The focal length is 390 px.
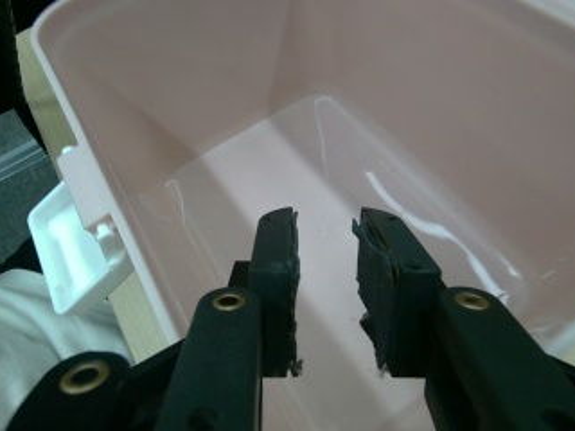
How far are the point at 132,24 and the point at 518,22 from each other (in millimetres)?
176

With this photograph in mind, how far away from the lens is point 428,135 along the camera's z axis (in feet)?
0.779

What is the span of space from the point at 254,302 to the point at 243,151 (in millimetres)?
224

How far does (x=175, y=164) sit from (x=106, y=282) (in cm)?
16.5

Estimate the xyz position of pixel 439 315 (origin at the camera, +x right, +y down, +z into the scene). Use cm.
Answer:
(2.7, 1.8, 6.9)

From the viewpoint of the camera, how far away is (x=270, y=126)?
0.959 ft

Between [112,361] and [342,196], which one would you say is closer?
[112,361]

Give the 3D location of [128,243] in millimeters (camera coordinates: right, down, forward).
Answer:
(-44, 8, 107)

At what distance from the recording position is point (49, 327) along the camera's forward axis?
0.258m

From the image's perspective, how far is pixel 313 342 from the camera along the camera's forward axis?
21.0 cm

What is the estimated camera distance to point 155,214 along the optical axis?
0.873 ft

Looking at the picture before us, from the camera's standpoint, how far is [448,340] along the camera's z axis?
6.4 centimetres

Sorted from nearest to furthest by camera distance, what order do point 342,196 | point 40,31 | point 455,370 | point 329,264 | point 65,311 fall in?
1. point 455,370
2. point 65,311
3. point 40,31
4. point 329,264
5. point 342,196

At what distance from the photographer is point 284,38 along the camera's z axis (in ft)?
0.825

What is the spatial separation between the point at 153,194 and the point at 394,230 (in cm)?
22.1

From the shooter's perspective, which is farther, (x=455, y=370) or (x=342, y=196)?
(x=342, y=196)

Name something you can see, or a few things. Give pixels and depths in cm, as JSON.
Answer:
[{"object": "white latch", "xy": [79, 245], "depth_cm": 13.3}]

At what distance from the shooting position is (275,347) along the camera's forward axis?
78 mm
